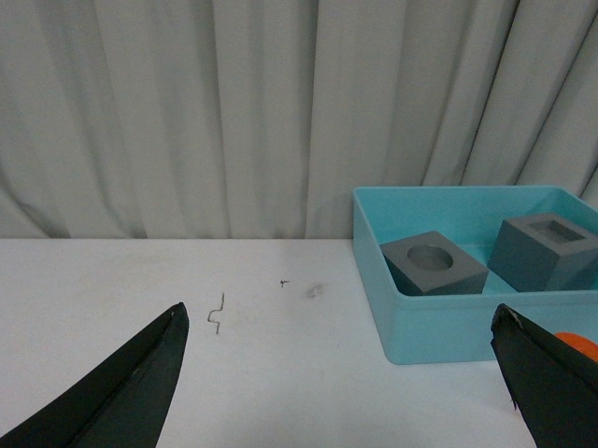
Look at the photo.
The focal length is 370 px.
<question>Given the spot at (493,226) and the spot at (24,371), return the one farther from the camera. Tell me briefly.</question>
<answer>Looks like the spot at (493,226).</answer>
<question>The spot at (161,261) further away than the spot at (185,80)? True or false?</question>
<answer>true</answer>
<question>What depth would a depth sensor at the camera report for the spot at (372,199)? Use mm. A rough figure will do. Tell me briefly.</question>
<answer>About 541 millimeters.</answer>
